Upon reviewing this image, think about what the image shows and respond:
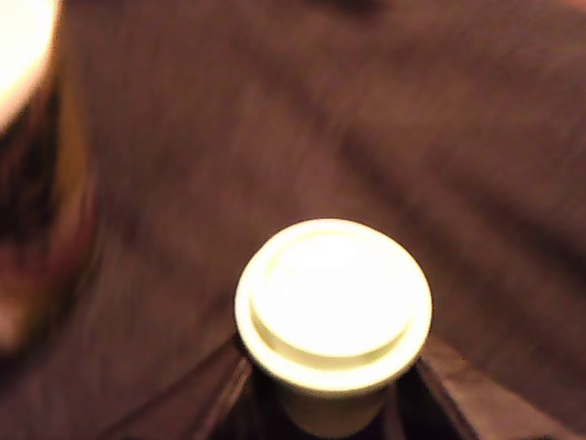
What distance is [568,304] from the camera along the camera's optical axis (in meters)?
0.196

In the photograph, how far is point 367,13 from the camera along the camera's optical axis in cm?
29.6

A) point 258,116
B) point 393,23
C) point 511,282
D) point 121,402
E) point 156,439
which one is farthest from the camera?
point 393,23

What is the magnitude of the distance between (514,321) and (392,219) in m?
0.054

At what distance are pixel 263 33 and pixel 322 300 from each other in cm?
21.1

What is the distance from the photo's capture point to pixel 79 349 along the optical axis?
0.177m

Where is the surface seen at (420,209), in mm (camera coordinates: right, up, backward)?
(48, 4, -218)

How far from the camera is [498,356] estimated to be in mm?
184

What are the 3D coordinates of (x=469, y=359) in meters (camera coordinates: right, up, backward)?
(0.055, -0.044, -0.183)

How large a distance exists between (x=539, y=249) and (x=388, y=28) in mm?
140

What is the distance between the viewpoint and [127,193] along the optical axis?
0.216 m

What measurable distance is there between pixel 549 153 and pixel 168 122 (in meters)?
0.160

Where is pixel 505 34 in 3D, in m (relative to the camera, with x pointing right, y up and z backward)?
(0.109, 0.095, -0.292)

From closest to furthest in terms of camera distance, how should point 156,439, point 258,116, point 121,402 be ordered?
1. point 156,439
2. point 121,402
3. point 258,116

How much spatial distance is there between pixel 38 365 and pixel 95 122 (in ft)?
0.345

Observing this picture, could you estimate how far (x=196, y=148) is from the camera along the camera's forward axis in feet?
0.762

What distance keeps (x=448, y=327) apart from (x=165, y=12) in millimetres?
202

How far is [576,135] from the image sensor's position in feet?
0.810

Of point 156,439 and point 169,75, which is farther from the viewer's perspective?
point 169,75

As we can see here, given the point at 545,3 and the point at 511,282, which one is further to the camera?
the point at 545,3

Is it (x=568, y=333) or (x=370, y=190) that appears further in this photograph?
(x=370, y=190)

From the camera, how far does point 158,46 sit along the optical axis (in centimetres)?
26.7

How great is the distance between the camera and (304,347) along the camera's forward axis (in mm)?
89
